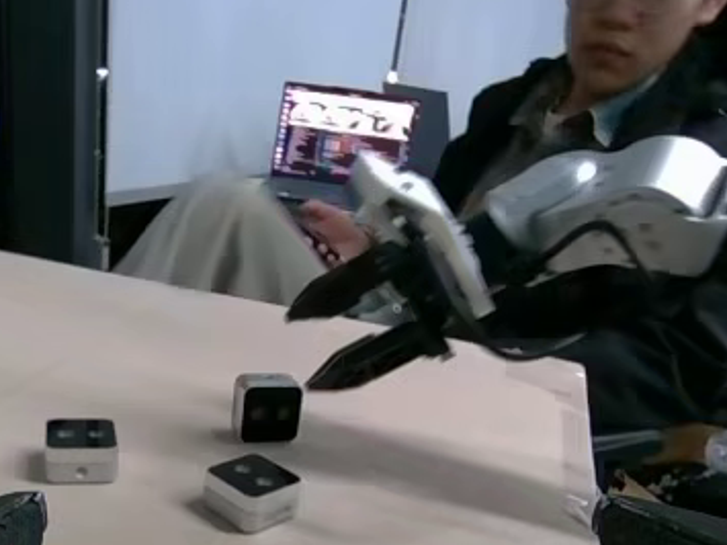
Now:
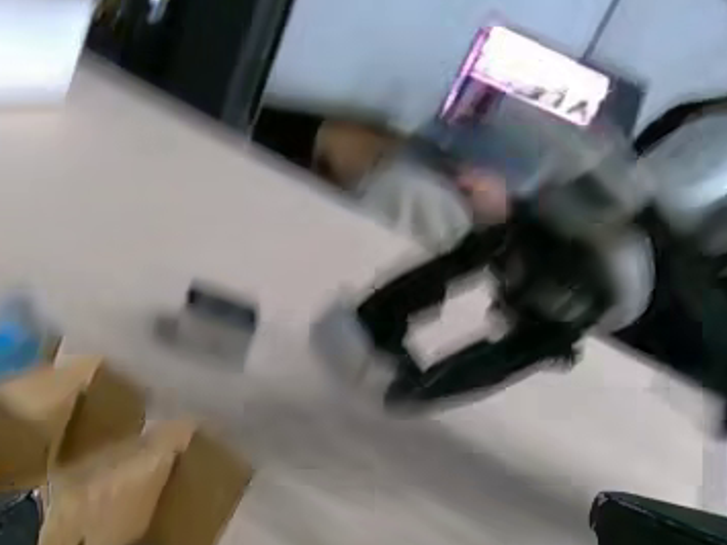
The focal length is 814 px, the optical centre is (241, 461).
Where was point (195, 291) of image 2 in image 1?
[54, 424]
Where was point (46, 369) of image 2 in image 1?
out of view
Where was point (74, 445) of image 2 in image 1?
out of view
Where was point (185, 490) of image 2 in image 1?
out of view
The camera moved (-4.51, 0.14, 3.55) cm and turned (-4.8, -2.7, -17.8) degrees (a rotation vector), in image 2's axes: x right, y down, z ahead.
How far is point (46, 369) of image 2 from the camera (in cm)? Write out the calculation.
Same point in image 1: out of view, so can't triangulate
Estimated depth ≈ 28.4 cm
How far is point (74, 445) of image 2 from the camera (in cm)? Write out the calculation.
Same point in image 1: out of view, so can't triangulate
Estimated depth ≈ 29.3 cm
